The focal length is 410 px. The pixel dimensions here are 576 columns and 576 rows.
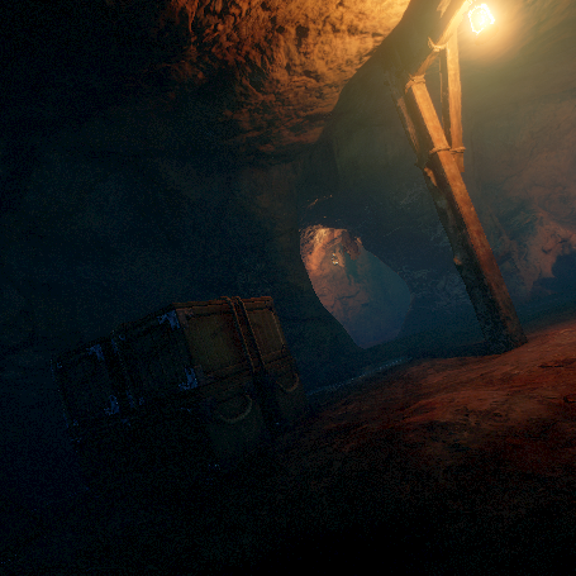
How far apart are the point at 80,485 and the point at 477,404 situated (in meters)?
5.47

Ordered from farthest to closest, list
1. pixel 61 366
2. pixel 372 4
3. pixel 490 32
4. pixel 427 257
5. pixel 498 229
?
pixel 427 257
pixel 498 229
pixel 372 4
pixel 490 32
pixel 61 366

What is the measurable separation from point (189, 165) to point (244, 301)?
15.1 feet

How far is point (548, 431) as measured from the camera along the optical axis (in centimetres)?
253

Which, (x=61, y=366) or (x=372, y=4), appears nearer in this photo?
(x=61, y=366)

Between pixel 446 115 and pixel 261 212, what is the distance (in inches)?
169

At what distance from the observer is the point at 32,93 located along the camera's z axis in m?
5.29

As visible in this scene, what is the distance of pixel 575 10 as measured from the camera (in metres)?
7.48

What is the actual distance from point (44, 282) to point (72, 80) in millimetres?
3640

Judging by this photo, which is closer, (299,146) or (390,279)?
(299,146)

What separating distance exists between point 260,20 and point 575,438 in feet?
16.0

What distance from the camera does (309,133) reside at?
8.25 m

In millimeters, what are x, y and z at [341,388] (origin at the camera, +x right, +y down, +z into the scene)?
(919, 1771, 7059)

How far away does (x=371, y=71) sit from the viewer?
7.25m

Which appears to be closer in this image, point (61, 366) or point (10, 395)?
point (61, 366)

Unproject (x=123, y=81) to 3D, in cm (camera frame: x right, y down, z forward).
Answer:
(-228, -282, 569)

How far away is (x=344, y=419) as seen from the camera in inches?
173

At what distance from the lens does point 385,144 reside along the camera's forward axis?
1056 centimetres

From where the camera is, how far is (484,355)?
603cm

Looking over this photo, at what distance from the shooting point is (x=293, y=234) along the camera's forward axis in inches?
377

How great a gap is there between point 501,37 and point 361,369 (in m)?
6.37

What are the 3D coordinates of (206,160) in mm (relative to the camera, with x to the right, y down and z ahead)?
(-1718, -2642, 8644)

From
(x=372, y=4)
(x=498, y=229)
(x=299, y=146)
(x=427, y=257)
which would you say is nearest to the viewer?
(x=372, y=4)
